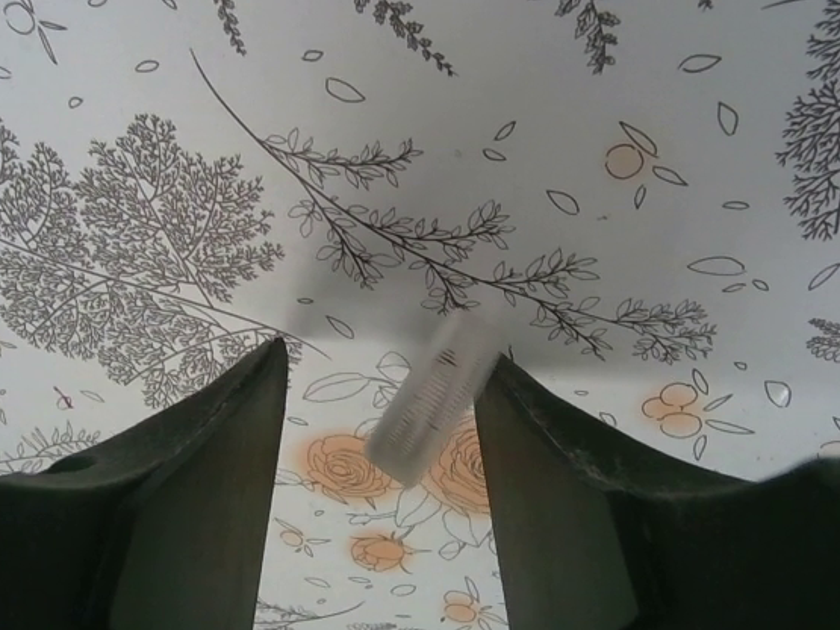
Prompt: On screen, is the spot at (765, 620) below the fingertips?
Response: Yes

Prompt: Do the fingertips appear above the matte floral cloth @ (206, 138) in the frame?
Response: No

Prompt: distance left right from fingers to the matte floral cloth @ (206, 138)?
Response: Left by 3.9 cm

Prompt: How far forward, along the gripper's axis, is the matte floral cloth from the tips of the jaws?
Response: 2.9 cm

